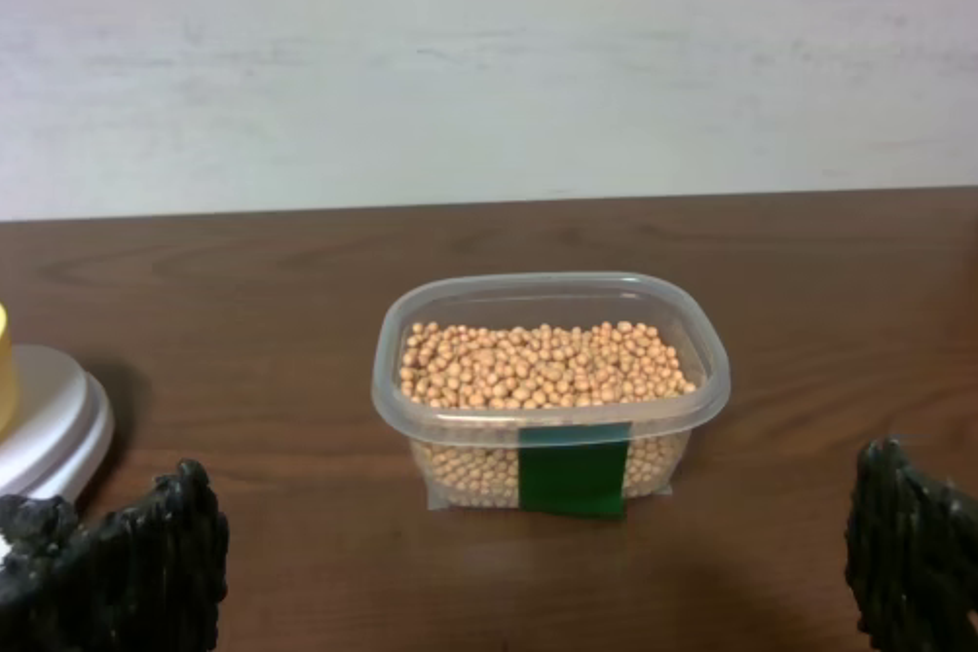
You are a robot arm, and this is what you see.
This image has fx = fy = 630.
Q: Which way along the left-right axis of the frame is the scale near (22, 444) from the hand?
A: Left
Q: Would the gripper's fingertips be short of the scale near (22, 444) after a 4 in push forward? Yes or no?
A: Yes
